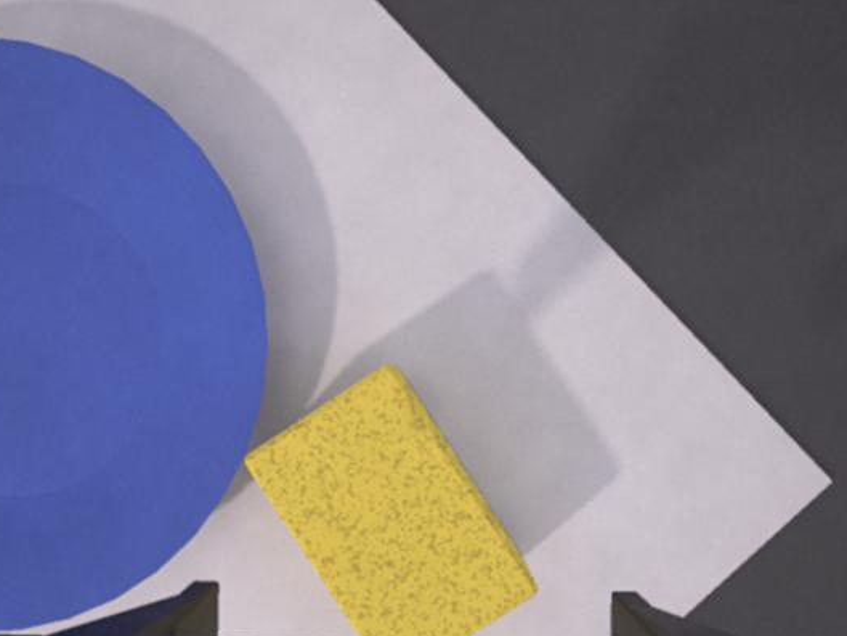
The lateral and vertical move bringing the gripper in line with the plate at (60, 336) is 14 centimeters to the left and 8 centimeters up.
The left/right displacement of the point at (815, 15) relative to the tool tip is 16 centimeters to the right.
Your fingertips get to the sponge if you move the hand 1 centimeter to the left, 2 centimeters up and 5 centimeters forward.
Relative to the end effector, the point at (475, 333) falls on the right.
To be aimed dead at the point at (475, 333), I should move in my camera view up.
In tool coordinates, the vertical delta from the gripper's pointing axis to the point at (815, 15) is 21 centimeters up.
